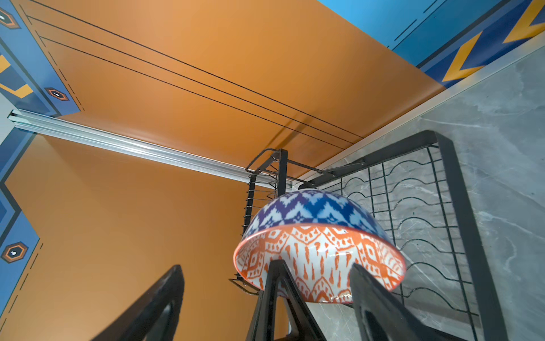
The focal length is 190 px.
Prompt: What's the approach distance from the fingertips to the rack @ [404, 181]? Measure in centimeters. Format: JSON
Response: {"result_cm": 27.9}

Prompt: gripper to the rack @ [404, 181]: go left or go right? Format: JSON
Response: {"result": "right"}

